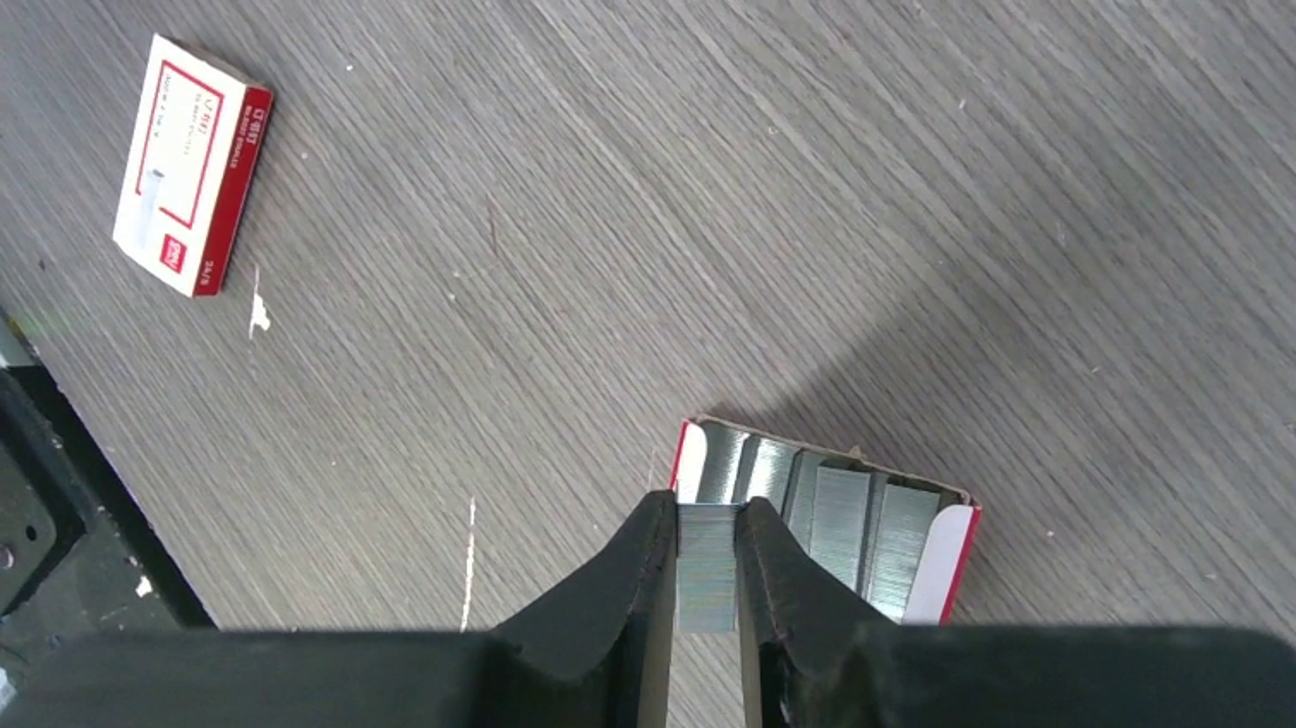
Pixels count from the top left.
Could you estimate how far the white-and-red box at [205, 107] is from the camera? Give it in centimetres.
21.5 centimetres
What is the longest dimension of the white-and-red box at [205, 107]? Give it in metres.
0.070 metres
